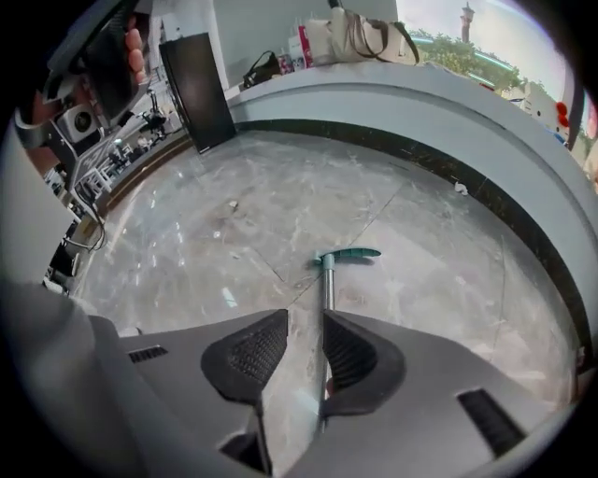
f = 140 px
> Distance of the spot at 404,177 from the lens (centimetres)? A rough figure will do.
Around 41 cm.
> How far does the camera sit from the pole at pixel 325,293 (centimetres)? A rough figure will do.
Around 21 cm.
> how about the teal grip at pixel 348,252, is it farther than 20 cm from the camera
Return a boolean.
True
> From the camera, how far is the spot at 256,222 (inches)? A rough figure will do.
Around 14 in.
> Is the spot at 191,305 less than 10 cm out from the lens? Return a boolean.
False
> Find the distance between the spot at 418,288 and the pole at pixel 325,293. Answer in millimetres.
Around 173 mm.
